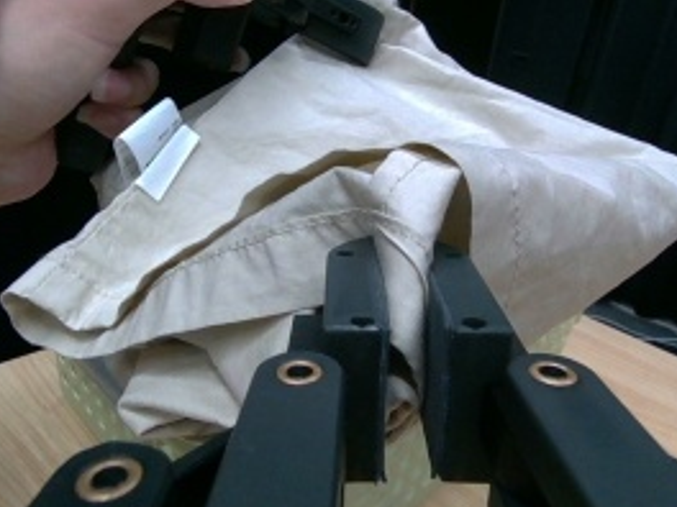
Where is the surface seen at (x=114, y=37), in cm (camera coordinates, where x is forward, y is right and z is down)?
(17.3, -6.9, -6.7)

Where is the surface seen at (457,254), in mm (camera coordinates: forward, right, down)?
(106, 23, 0)

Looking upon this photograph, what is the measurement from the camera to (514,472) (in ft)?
0.235

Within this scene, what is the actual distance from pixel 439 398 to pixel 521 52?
1.436 meters

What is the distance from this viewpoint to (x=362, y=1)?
0.790ft

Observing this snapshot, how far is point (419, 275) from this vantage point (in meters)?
0.099

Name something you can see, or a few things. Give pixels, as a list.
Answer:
- cloth (334,175)
- white label (157,149)

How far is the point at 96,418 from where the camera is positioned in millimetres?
294

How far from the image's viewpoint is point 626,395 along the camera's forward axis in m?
0.410

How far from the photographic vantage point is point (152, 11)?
177 millimetres

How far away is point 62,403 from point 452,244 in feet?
0.964

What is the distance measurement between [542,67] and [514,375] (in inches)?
59.69

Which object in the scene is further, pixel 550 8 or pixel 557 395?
pixel 550 8

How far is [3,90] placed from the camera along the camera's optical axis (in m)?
0.160

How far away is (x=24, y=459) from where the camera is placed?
0.285 meters

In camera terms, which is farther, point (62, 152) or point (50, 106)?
point (62, 152)

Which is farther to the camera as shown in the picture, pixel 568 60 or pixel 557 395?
pixel 568 60

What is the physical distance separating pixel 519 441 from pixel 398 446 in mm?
176
